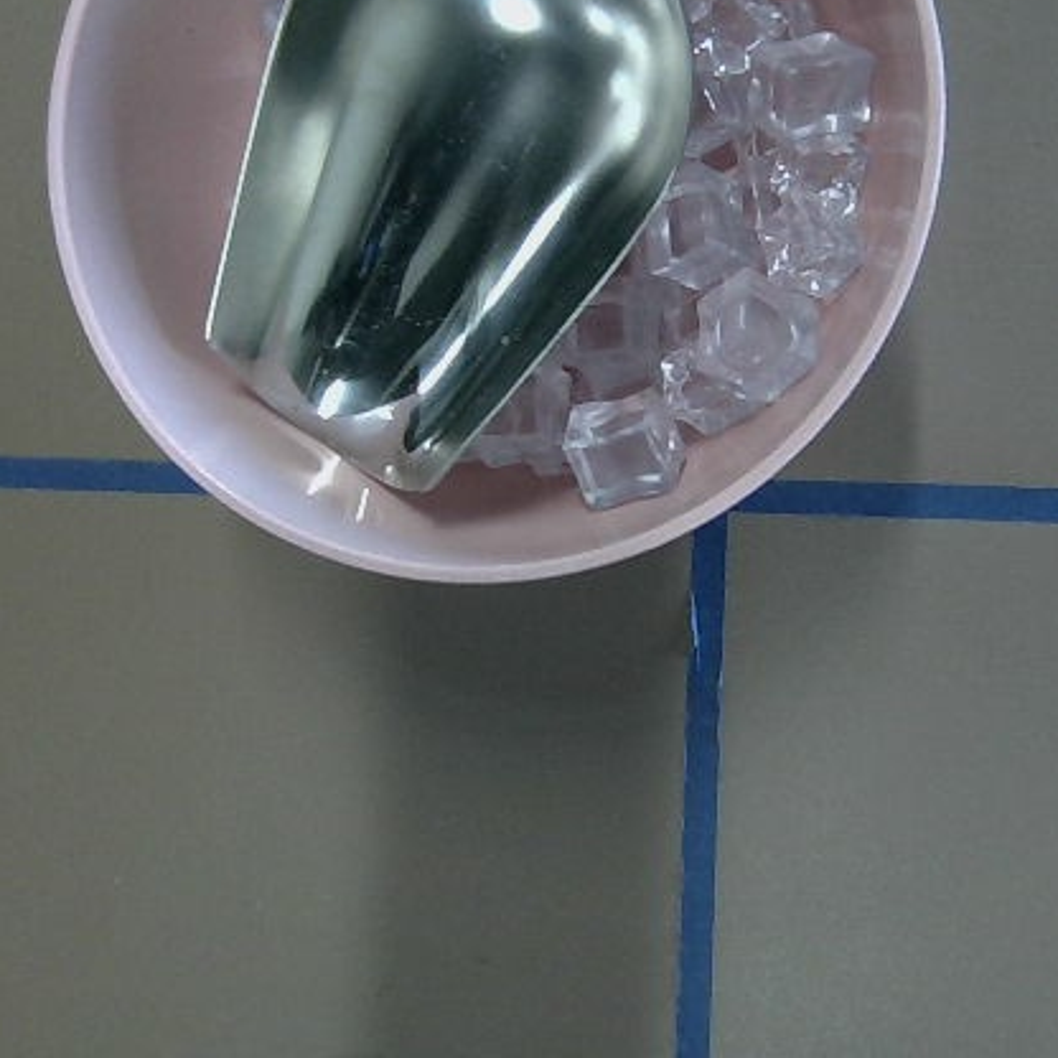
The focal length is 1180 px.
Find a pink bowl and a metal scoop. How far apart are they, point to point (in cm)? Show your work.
Pink bowl: at (156, 334), depth ~ 28.2 cm
Metal scoop: at (469, 120), depth ~ 26.6 cm
Gap in the image plane ~ 9.1 cm
Depth gap = 28.2 - 26.6 = 1.6 cm
Straight-line distance = sqrt(gap in the image plane**2 + depth gap**2) = sqrt(9.1**2 + 1.6**2) = 9.2 cm
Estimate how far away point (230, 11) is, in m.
0.308
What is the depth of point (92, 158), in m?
0.279
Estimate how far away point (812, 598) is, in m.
0.337
